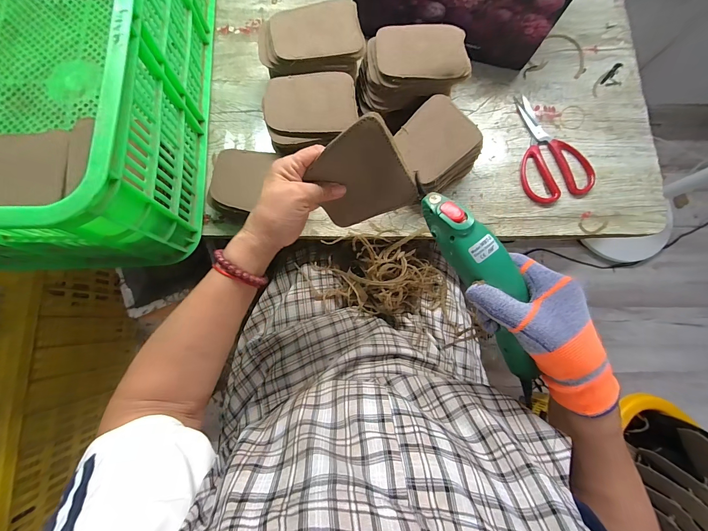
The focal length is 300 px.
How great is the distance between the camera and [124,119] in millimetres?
279

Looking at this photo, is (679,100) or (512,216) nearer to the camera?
(512,216)

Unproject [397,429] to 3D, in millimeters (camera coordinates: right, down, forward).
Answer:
(34, 129, 234)

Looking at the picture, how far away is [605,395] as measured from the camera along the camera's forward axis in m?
0.243

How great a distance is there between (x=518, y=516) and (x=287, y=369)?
11.91 inches

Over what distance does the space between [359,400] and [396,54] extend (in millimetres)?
441

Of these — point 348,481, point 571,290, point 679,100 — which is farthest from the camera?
point 679,100

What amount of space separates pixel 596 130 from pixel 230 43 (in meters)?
0.647

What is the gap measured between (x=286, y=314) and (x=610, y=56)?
28.62 inches

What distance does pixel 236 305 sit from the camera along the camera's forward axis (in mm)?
312

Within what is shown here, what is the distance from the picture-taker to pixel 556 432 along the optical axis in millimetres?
263

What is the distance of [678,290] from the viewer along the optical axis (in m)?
1.057

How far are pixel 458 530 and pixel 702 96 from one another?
1.802 metres

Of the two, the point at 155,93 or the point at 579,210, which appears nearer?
the point at 155,93

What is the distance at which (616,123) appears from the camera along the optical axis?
1.669 ft

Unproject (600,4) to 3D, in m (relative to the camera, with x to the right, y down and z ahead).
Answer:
(0.455, -0.483, 0.550)

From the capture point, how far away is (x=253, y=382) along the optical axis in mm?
431

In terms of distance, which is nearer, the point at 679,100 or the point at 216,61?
the point at 216,61

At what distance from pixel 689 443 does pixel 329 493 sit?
69.6cm

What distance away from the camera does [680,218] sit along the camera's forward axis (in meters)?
1.071

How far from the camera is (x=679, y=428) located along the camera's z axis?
1.739 ft

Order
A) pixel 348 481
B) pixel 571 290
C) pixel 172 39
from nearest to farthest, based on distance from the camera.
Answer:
pixel 348 481 → pixel 571 290 → pixel 172 39

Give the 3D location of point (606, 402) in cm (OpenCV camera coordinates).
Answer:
(20.5, 11.2, 24.2)
